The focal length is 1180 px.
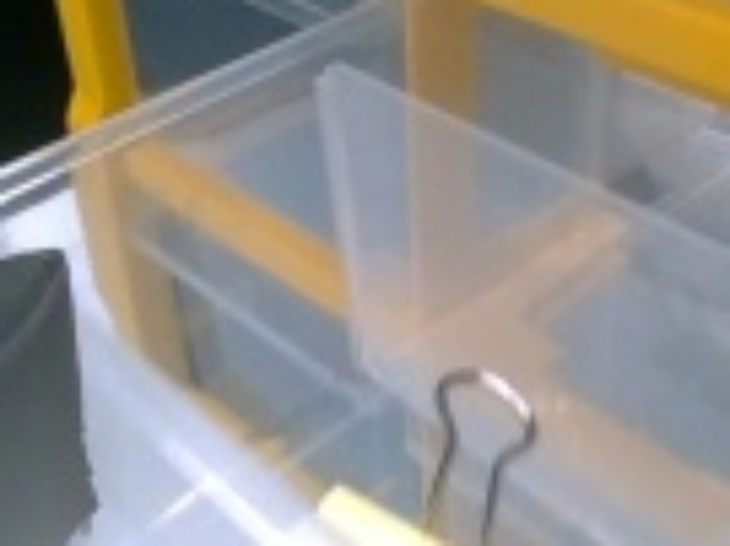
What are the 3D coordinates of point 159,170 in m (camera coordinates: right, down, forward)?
(-0.033, -0.017, 0.195)

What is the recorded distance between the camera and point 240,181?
0.674 feet

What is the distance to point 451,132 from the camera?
0.190m

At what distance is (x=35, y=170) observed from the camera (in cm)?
18.1

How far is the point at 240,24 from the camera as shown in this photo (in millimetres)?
288

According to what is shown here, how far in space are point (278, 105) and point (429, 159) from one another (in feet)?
0.095

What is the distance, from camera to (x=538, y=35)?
210 mm

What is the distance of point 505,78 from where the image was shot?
216mm

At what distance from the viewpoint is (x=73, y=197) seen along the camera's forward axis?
0.613ft

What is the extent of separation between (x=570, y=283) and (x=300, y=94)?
2.32 inches

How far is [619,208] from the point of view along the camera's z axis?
0.558 ft

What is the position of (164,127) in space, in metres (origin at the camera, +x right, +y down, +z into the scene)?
(-0.032, -0.024, 0.193)

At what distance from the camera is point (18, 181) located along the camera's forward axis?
0.180m

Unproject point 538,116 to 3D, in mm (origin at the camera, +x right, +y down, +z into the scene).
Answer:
(32, -29, 215)
